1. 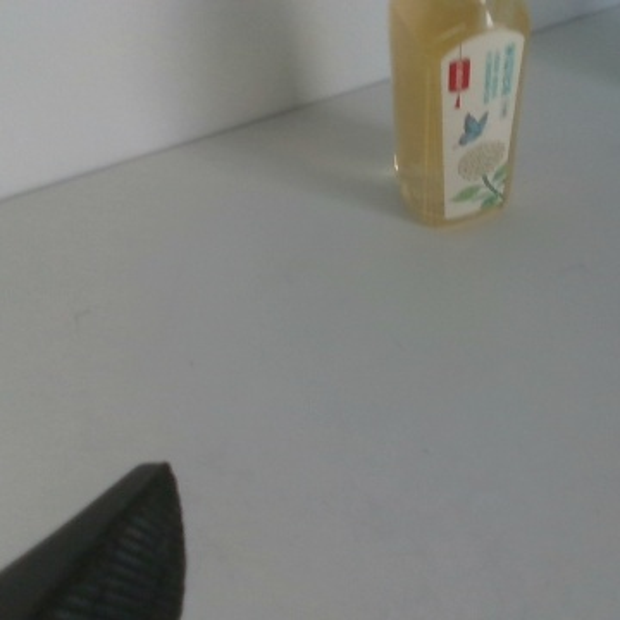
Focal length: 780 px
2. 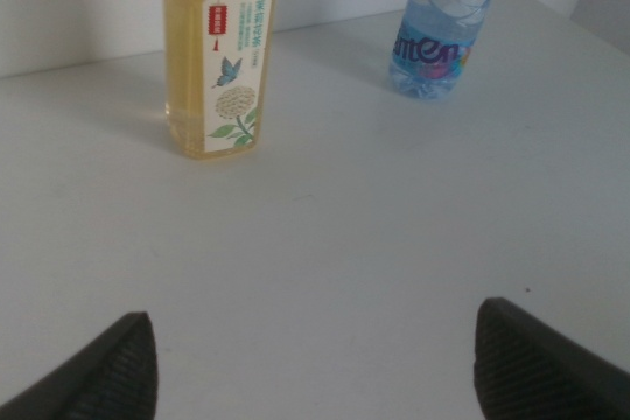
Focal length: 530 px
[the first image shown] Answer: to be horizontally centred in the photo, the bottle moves left.
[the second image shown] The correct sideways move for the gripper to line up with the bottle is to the left.
